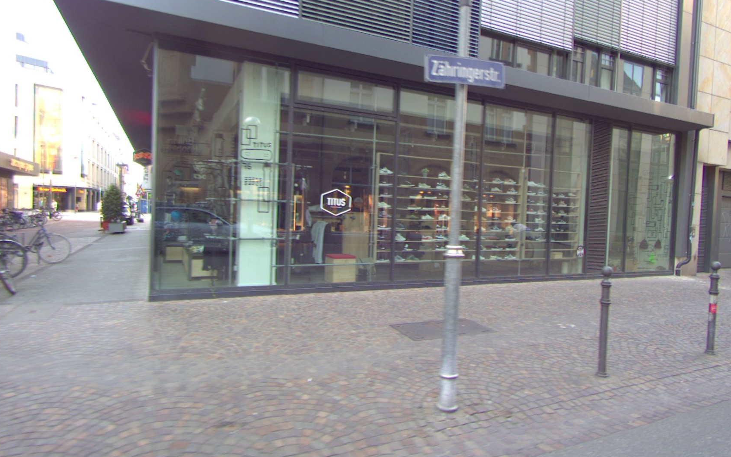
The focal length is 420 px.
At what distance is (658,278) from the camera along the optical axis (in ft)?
33.8

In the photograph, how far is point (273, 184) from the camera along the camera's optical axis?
24.4 ft

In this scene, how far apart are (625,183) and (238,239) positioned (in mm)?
11775

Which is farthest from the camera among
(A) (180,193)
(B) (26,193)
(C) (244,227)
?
(B) (26,193)

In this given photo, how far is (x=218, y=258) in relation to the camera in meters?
6.97

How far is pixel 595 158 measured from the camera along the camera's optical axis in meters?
10.4

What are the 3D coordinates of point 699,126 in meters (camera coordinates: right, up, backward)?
(9.53, 2.80, -12.30)

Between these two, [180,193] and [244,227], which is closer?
[180,193]

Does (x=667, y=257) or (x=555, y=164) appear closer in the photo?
(x=555, y=164)

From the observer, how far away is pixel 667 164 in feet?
39.5

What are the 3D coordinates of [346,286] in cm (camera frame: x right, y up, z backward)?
(-35, -99, -763)

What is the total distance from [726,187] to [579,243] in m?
8.15

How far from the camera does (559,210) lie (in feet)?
33.6

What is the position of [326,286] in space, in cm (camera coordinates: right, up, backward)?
(-69, -97, -739)

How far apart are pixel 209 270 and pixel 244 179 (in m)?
1.90

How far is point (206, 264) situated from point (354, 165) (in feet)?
47.1

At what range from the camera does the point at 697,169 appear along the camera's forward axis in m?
12.4

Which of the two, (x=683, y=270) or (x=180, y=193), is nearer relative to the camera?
(x=180, y=193)

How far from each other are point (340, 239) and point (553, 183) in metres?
5.16

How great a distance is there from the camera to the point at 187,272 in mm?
7706

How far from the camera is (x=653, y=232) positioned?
12.4 m

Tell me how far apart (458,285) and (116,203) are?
18.7 m

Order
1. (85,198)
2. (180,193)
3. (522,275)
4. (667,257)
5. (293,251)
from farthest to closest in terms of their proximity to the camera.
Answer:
(85,198), (667,257), (522,275), (293,251), (180,193)
